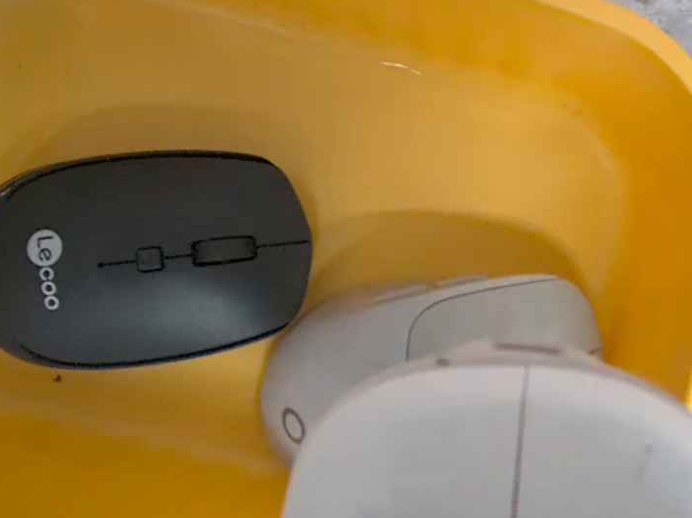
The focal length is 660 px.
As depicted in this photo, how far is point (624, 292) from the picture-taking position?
20.5cm

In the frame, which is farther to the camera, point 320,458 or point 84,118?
point 84,118

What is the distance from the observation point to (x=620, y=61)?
16.2 cm

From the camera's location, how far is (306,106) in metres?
0.224

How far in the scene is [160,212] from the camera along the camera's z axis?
20.3 cm

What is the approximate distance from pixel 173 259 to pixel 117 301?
0.018 metres

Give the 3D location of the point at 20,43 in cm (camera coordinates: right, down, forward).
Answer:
(-9.7, -6.4, 23.3)

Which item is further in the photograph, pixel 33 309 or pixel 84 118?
pixel 84 118

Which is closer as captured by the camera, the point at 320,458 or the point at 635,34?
the point at 320,458

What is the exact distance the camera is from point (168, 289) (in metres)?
0.204

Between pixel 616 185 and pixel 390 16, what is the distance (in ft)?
0.302

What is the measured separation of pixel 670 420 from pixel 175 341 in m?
0.160

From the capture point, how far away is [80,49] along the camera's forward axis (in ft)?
0.757

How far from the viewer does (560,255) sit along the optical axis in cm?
21.7

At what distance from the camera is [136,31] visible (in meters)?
0.228

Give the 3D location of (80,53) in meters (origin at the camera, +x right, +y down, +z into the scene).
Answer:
(-0.080, -0.062, 0.231)

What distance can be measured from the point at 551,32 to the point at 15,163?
0.172 meters
